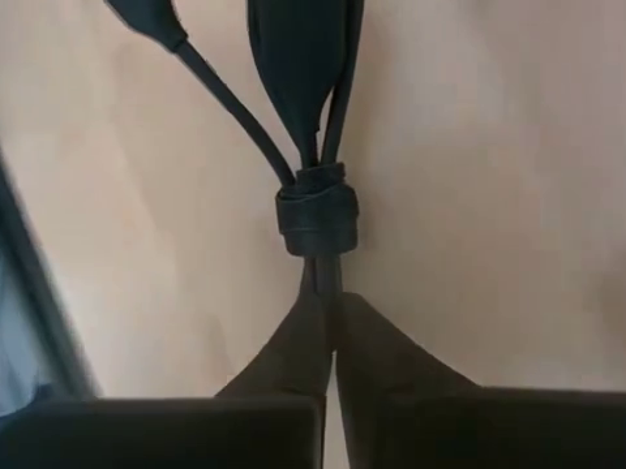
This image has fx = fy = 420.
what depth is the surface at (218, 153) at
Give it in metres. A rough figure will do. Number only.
0.10
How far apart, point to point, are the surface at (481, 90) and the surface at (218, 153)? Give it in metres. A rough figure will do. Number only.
0.06
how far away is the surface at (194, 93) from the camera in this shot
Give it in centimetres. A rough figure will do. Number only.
10
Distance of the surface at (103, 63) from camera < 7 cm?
no
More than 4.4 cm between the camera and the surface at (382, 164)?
yes
